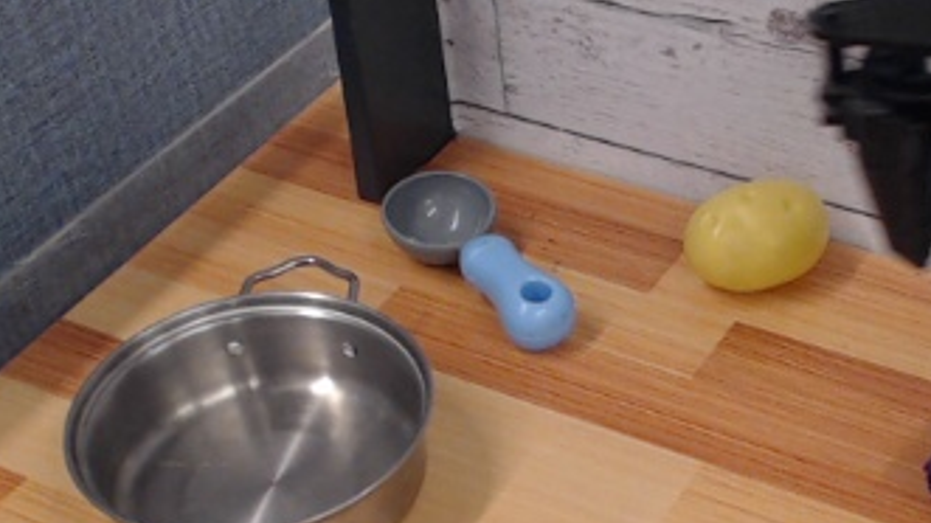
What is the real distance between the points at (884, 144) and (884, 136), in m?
0.003
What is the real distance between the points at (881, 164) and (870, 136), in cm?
0.9
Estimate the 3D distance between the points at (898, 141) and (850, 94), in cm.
1.8
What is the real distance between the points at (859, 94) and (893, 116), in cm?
1.0
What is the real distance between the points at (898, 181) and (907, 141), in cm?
1.3
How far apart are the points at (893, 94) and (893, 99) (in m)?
0.001
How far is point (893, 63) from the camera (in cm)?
41.4
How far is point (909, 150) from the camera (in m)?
0.418
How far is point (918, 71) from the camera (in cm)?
42.2
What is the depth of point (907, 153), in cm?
41.9
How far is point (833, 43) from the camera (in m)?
0.415
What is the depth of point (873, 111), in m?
0.412
